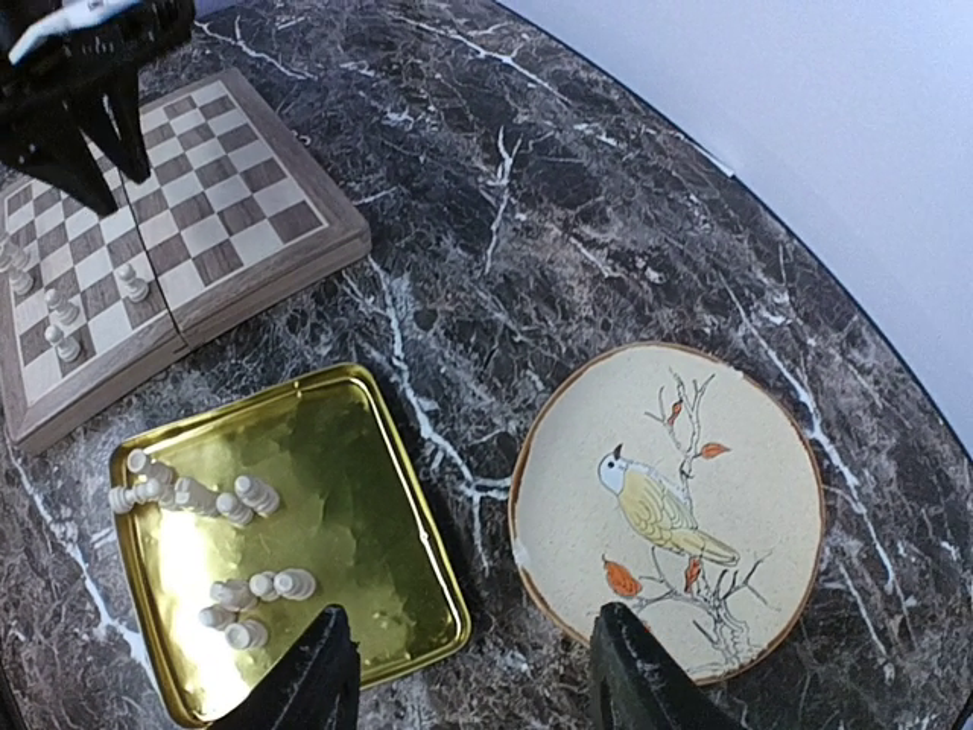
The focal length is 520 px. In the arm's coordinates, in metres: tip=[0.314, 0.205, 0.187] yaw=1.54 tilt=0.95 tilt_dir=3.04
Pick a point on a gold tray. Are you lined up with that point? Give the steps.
Gold tray: at (320, 437)
Spot straight below the gripper: (441, 627)
Error right in the picture ~ -0.072 m
Error up in the picture ~ 0.103 m
Picture right, in the arm's axes = (cos(yaw), sin(yaw)) = (cos(1.54), sin(1.54)) = (0.031, 1.000)
Picture up, in the arm's axes = (-sin(yaw), cos(yaw)) = (-1.000, 0.031)
Move = error right * picture right + error up * picture up = -0.072 * (0.031, 1.000) + 0.103 * (-1.000, 0.031) = (-0.105, -0.069) m
Target = tip + move = (0.314, 0.205) + (-0.105, -0.069) = (0.209, 0.136) m
Length of the move = sqrt((-0.105)**2 + (-0.069)**2) = 0.126 m
Lined up (within 0.02 m)? 0.126 >= 0.02, so no
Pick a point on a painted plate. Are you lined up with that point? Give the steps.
Painted plate: at (666, 498)
Spot straight below the gripper: (441, 627)
Error right in the picture ~ 0.128 m
Error up in the picture ~ 0.068 m
Picture right, in the arm's axes = (cos(yaw), sin(yaw)) = (cos(1.54), sin(1.54)) = (0.031, 1.000)
Picture up, in the arm's axes = (-sin(yaw), cos(yaw)) = (-1.000, 0.031)
Move = error right * picture right + error up * picture up = 0.128 * (0.031, 1.000) + 0.068 * (-1.000, 0.031) = (-0.064, 0.130) m
Target = tip + move = (0.314, 0.205) + (-0.064, 0.130) = (0.250, 0.335) m
Length of the move = sqrt((-0.064)**2 + 0.130**2) = 0.145 m
Lined up (within 0.02 m)? 0.145 >= 0.02, so no
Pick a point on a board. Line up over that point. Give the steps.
Board: at (237, 221)
Spot straight below the gripper: (441, 627)
Error right in the picture ~ -0.152 m
Error up in the picture ~ 0.247 m
Picture right, in the arm's axes = (cos(yaw), sin(yaw)) = (cos(1.54), sin(1.54)) = (0.031, 1.000)
Picture up, in the arm's axes = (-sin(yaw), cos(yaw)) = (-1.000, 0.031)
Move = error right * picture right + error up * picture up = -0.152 * (0.031, 1.000) + 0.247 * (-1.000, 0.031) = (-0.252, -0.144) m
Target = tip + move = (0.314, 0.205) + (-0.252, -0.144) = (0.062, 0.061) m
Length of the move = sqrt((-0.252)**2 + (-0.144)**2) = 0.290 m
Lined up before the move (within 0.02 m)? 0.290 >= 0.02, so no
